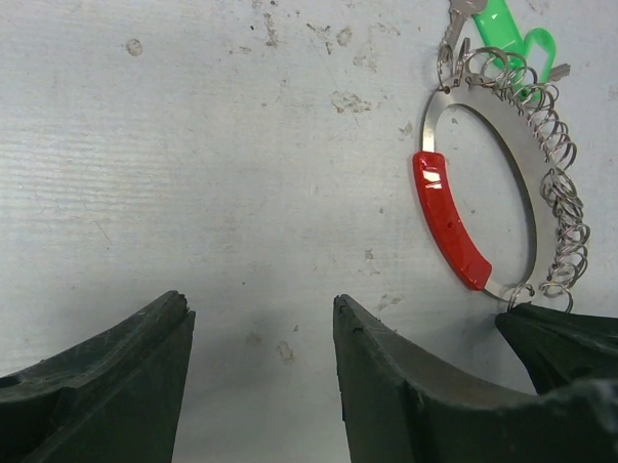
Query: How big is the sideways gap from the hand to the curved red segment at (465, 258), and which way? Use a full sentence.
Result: With respect to the gripper tips, the lateral displacement of the curved red segment is 10.6 cm to the right.
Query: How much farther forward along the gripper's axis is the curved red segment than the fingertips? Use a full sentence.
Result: The axial distance from the jaws to the curved red segment is 6.6 cm.
